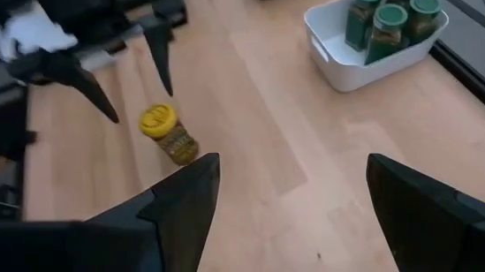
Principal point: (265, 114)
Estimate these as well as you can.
Q1. Tell me the coordinates of the lid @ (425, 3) in the camera's frame of reference, where the axes are x right, y down, z forward, in inches.
A1. (9.2, -6.3, 16.3)

Q2. Measured from the gripper fingertips, where does the yellow-lidded spice jar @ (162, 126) sit? Use inches and the camera axes x right, y down, z forward, and give x, y, z.
A2. (-5.6, -0.1, 10.0)

